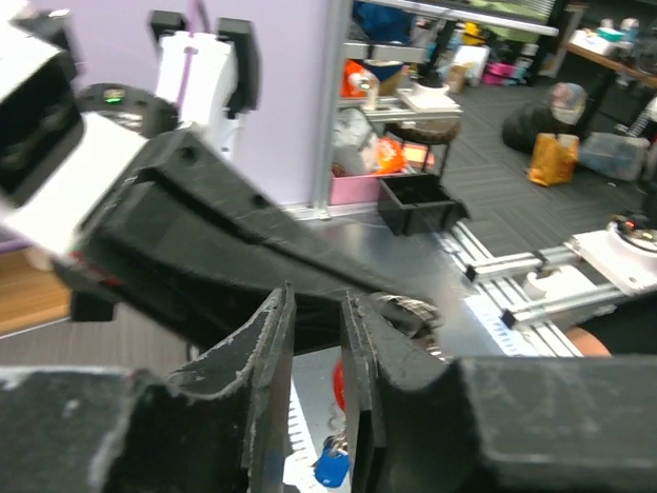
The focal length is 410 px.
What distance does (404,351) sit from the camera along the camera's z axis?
0.087 meters

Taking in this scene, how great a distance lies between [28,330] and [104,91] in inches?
20.53

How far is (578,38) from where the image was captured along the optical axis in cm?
240.6

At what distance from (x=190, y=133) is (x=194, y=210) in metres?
0.029

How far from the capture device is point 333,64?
2.312 feet

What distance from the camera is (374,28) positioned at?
83.2 cm

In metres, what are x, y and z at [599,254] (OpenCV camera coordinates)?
(0.524, 0.015, 0.791)

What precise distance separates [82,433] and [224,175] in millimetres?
139

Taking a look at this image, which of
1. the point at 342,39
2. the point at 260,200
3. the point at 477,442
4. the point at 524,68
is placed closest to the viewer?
the point at 477,442

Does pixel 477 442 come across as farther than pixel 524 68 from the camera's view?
No

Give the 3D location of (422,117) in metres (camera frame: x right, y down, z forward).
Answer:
(0.300, -0.410, 1.314)

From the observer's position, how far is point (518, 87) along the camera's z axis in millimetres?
4357

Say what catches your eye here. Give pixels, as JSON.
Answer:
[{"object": "keyring", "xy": [410, 308]}]

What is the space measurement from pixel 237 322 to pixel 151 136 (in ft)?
0.398

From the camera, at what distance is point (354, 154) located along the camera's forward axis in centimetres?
84.0

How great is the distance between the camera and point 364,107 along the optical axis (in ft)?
4.196

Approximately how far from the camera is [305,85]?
73.3 cm

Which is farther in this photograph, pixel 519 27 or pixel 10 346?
pixel 519 27
